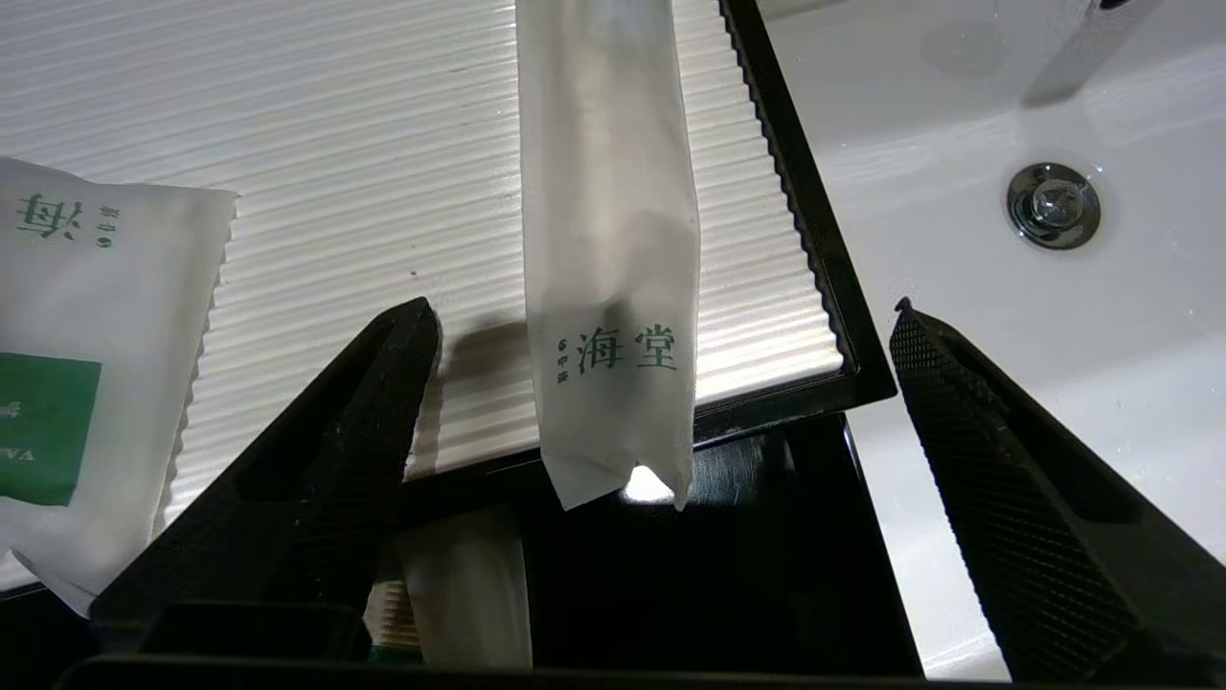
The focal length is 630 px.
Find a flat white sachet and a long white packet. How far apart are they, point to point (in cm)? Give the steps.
Flat white sachet: pixel (86, 364), depth ≈ 11.4 cm
Long white packet: pixel (609, 287), depth ≈ 12.7 cm
Difference in the image plane ≈ 9.7 cm
Depth difference = 12.7 − 11.4 = 1.3 cm
Total distance = √(difference in the image plane² + depth difference²) = √(9.7² + 1.3²) = 9.8 cm
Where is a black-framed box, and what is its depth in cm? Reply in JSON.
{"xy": [815, 258], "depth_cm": 13.9}
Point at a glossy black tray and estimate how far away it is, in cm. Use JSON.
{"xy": [727, 565], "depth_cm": 17.4}
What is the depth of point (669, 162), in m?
0.139
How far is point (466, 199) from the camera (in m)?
0.144
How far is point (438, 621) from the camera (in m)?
0.156
